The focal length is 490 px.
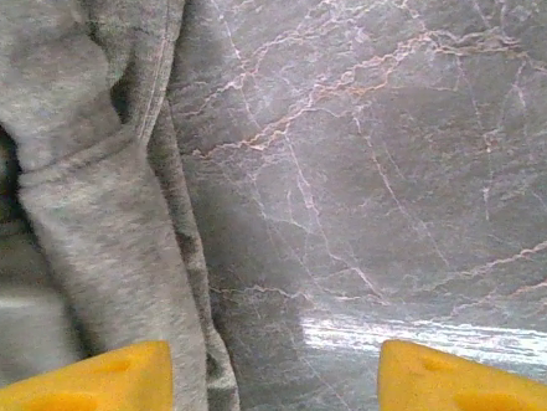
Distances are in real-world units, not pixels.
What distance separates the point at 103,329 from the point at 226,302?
43 millimetres

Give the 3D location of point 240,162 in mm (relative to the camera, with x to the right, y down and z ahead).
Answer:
(-10, -14, 151)

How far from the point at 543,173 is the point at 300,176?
2.53 inches

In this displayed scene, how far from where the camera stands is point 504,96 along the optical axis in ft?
0.381

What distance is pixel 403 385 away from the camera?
0.079 m

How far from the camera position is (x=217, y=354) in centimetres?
17.5

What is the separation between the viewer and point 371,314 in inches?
5.99

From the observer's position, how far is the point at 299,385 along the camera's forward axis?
173mm

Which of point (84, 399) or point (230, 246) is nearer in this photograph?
point (84, 399)

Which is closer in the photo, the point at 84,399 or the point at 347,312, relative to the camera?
the point at 84,399

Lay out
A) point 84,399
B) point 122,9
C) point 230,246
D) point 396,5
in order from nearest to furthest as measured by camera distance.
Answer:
1. point 84,399
2. point 396,5
3. point 122,9
4. point 230,246

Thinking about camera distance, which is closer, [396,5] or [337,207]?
[396,5]

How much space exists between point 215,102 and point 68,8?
0.051 metres

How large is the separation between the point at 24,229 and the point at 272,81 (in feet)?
0.286

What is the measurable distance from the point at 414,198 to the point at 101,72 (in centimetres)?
9.7

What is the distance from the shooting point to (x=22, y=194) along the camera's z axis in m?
0.139

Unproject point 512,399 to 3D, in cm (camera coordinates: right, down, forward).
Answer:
(3.5, 2.8, 7.1)

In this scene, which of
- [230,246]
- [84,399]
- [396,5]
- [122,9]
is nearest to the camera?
[84,399]

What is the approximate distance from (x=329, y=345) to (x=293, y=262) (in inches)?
1.22

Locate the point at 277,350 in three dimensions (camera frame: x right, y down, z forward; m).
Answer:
(0.001, 0.050, 0.172)

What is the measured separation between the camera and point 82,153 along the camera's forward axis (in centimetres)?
13.7

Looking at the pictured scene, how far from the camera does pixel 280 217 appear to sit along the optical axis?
0.500ft

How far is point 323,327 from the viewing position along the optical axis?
0.161 meters
